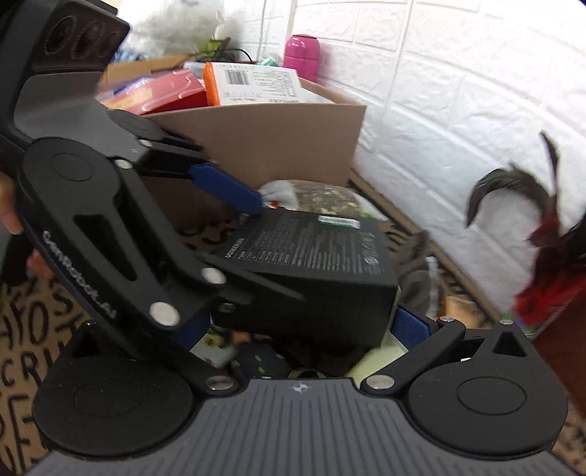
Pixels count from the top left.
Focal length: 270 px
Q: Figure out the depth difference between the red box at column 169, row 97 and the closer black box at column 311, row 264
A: The red box at column 169, row 97 is 4.8 cm farther back.
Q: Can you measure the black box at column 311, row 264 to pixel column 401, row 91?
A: Just about 29.9 cm.
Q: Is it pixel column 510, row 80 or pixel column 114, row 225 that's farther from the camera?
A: I'd go with pixel column 510, row 80.
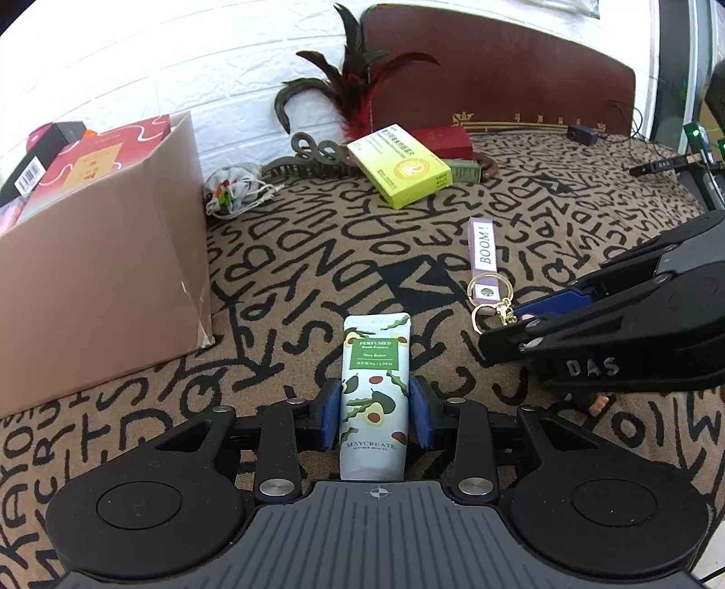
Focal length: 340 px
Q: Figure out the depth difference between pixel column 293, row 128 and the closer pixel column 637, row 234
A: Pixel column 293, row 128 is 18.9 cm farther back.
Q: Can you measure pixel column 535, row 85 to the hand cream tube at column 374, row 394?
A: Just about 73.2 cm.
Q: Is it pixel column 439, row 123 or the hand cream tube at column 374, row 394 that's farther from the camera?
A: I'd go with pixel column 439, row 123.
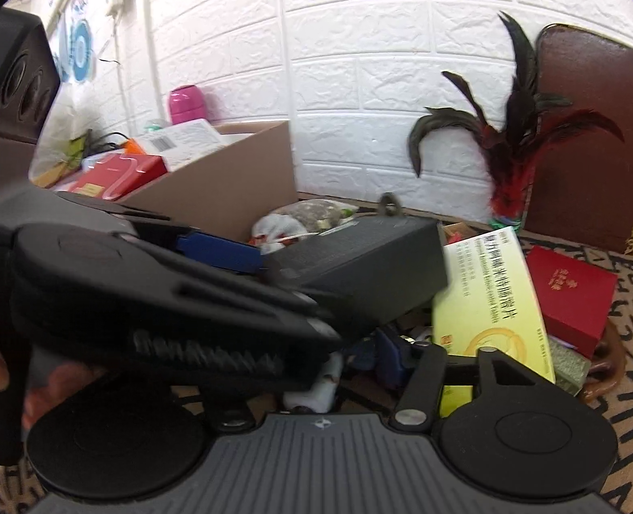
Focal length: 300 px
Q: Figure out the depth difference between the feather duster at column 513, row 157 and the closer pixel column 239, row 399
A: The feather duster at column 513, row 157 is 19.2 cm farther back.
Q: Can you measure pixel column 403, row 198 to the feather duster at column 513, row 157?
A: Just about 16.1 cm.
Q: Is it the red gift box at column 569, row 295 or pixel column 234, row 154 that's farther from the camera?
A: I'd go with pixel column 234, row 154.
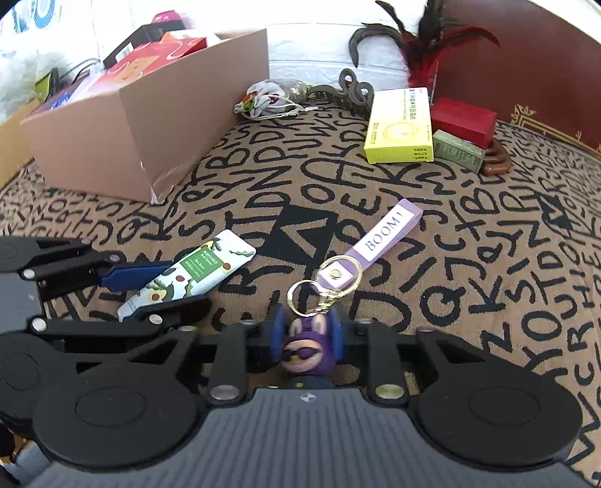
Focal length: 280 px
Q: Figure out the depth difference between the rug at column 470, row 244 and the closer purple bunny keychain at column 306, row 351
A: The rug at column 470, row 244 is 9.5 cm farther back.
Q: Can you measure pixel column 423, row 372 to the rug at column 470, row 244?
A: Just about 16.4 cm.
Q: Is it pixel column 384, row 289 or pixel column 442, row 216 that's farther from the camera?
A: I'd go with pixel column 442, row 216.
